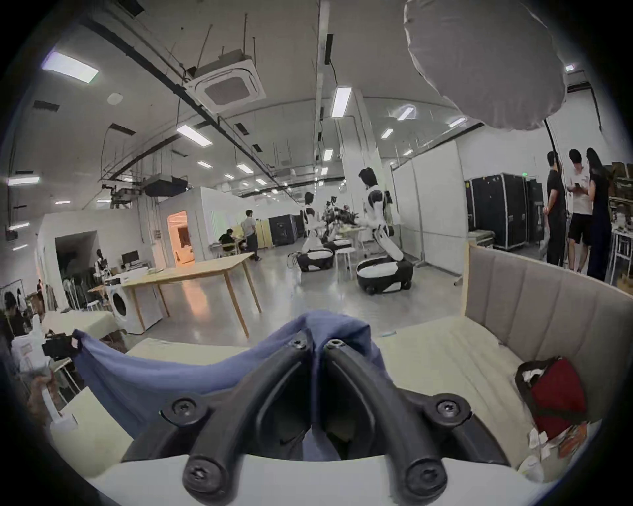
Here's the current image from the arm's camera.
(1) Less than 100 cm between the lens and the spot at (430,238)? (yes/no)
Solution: no
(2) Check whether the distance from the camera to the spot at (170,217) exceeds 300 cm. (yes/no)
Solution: yes
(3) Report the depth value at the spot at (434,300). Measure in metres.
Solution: approximately 1.710 m
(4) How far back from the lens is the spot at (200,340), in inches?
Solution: approximately 64.5 in
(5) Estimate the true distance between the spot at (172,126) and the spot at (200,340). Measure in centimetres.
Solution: approximately 607.8 cm
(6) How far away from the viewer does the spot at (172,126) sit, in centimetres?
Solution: approximately 366.9 cm
